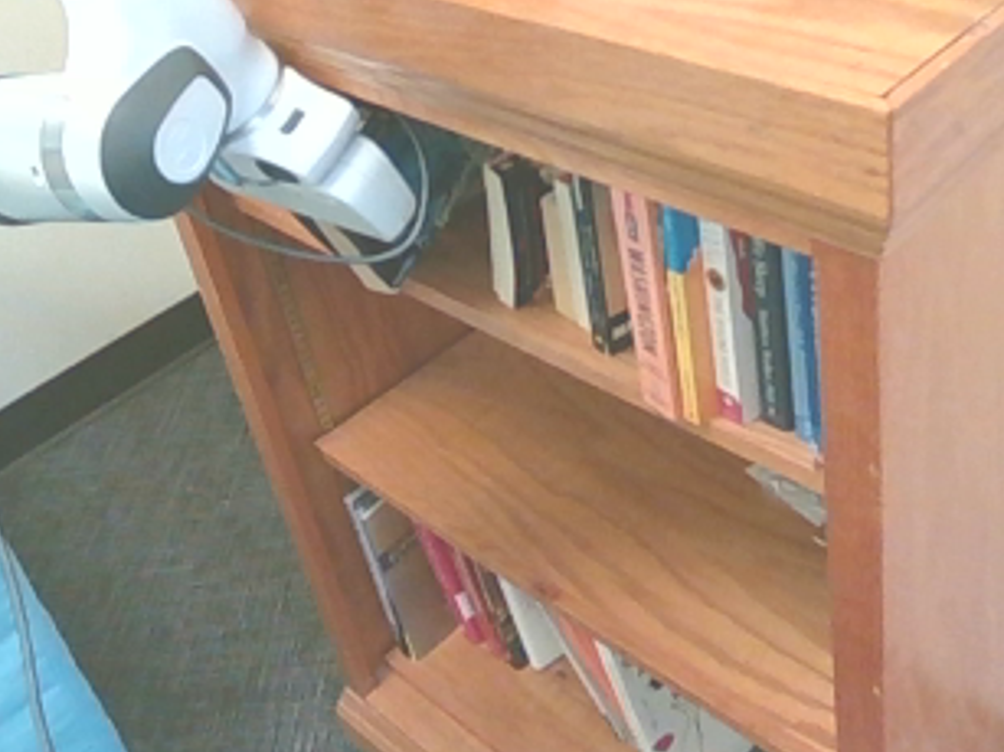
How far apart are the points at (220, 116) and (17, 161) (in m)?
0.122
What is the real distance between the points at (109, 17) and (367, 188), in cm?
19.9
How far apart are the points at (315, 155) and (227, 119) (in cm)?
6.7
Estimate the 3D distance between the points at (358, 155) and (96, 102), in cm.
18.0
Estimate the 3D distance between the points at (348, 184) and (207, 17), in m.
0.141
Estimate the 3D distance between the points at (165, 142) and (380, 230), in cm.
17.6
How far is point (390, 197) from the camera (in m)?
0.886
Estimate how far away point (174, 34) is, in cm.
78.5
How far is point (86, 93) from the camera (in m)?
0.755
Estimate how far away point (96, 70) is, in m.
0.758
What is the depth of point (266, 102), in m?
0.855
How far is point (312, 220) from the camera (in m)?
0.988
